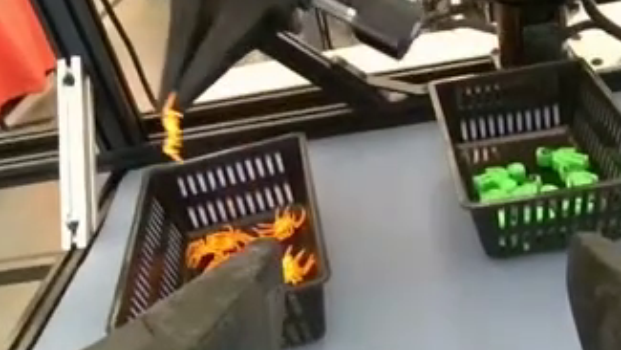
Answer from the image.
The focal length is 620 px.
the point at (402, 142) distance to camera - 492mm
camera depth of the point at (606, 295) - 88mm
the point at (16, 56) depth - 2796mm
viewer distance to the point at (555, 153) - 410mm
the point at (65, 37) observed depth - 497mm
